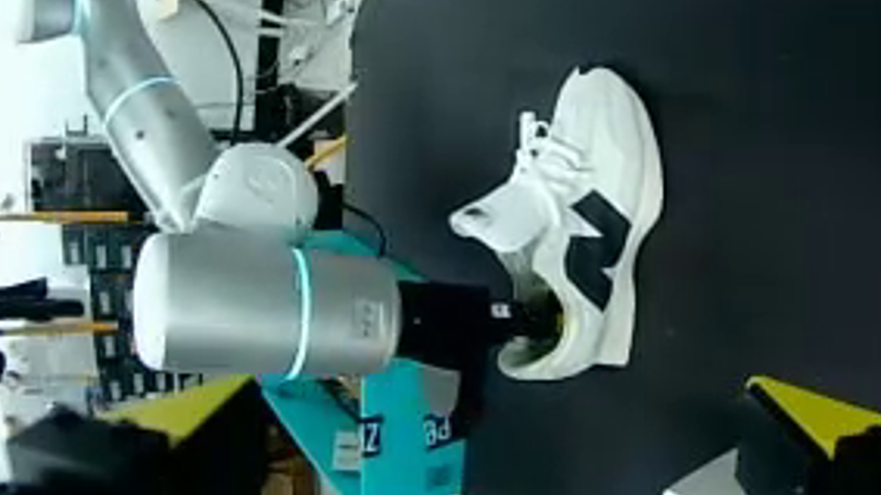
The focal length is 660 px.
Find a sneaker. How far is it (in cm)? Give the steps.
Position in the image: (574, 213)
Edges: (452, 224), (652, 224)
Size in the image = 652 - 452 = 200 px
Real size ≈ 17.5 cm
Distance = focal length × real size / size in the image = 660 × 17.5 / 200 = 57.8 cm
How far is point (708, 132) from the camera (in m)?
0.54
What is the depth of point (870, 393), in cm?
41.3
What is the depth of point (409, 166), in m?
0.92
